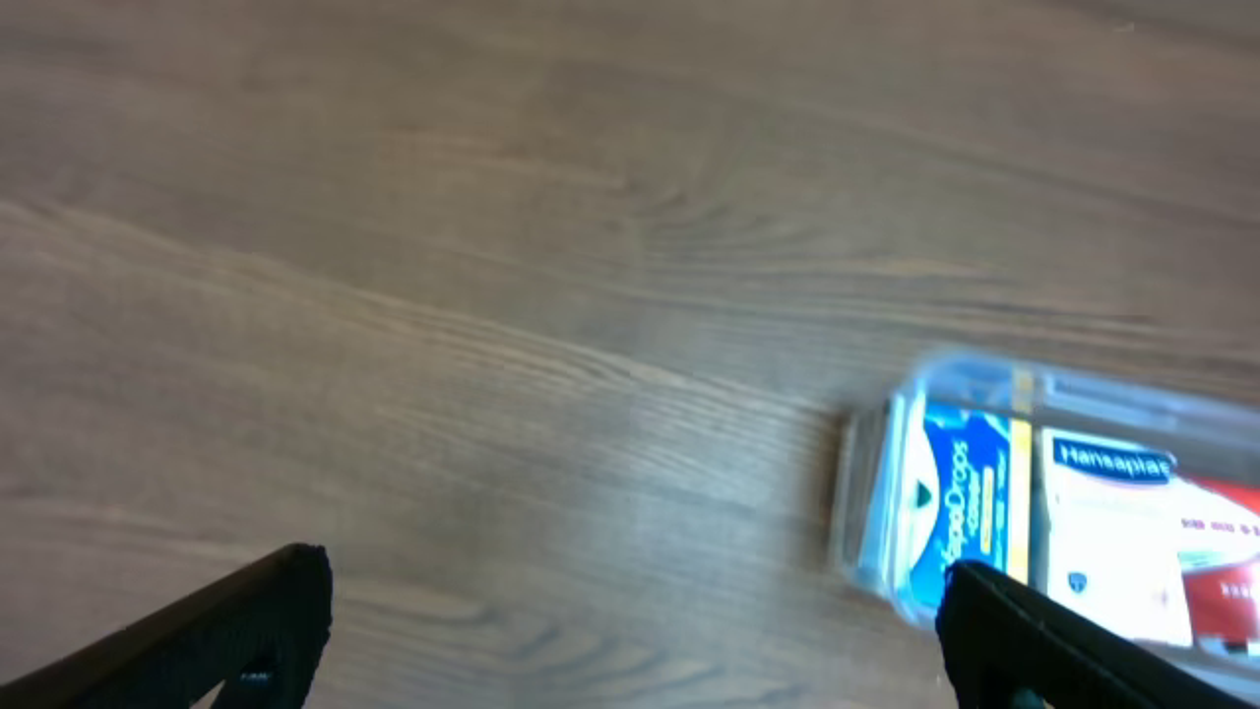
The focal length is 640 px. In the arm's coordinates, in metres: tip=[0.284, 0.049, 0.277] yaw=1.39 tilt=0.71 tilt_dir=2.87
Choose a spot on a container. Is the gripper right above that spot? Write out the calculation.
Container: at (1073, 475)
Where the gripper would land: (590, 538)
Error right in the picture ≈ 0.269 m
Error up in the picture ≈ 0.036 m
Picture right, in the arm's axes = (cos(yaw), sin(yaw)) = (cos(1.39), sin(1.39)) = (0.180, 0.984)
Picture up, in the arm's axes = (-sin(yaw), cos(yaw)) = (-0.984, 0.180)
Move = error right × picture right + error up × picture up = 0.269 × (0.180, 0.984) + 0.036 × (-0.984, 0.180) = (0.013, 0.271) m
Goal = tip + move = (0.284, 0.049) + (0.013, 0.271) = (0.297, 0.320) m
Distance to move = √(0.013² + 0.271²) = 0.271 m
Lined up (within 0.02 m)? 0.271 ≥ 0.02, so no
